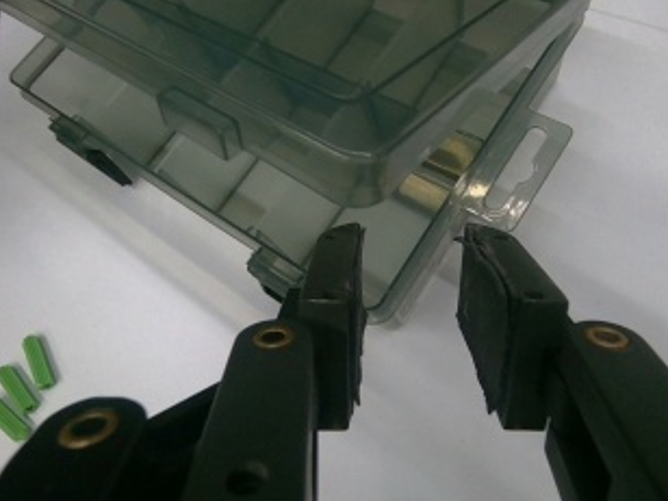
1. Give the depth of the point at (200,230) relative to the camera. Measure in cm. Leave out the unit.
21.1
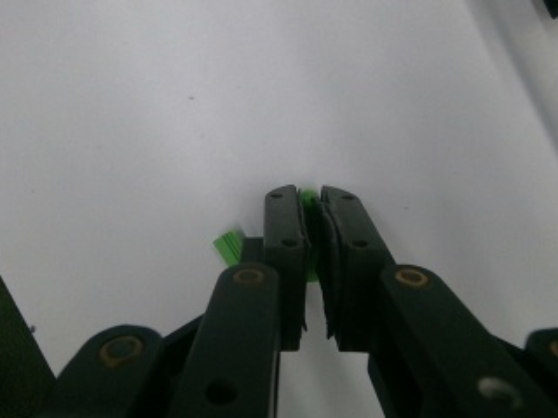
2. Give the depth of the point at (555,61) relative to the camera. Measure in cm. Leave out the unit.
10.4
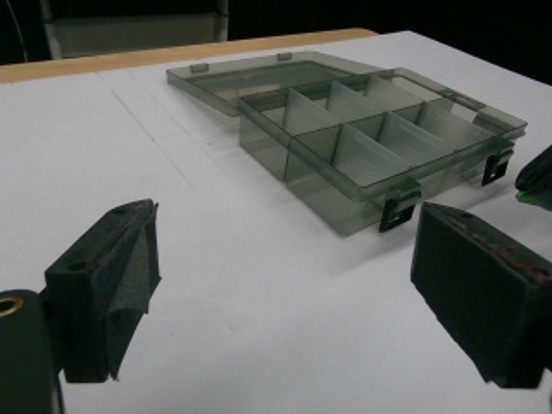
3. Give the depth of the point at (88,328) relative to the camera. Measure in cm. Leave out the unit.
6.3
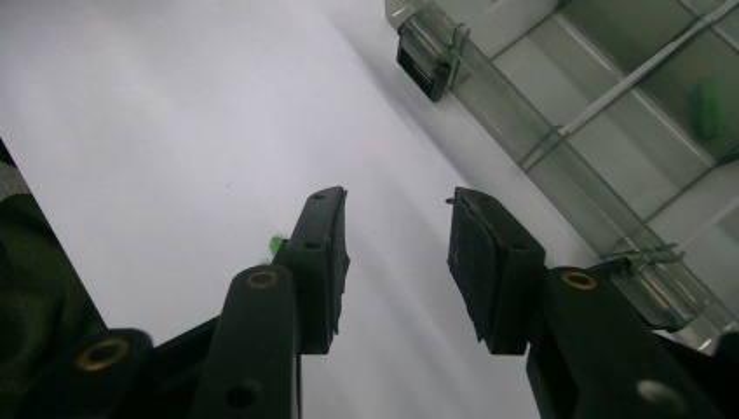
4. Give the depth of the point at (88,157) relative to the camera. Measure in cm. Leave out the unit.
17.9
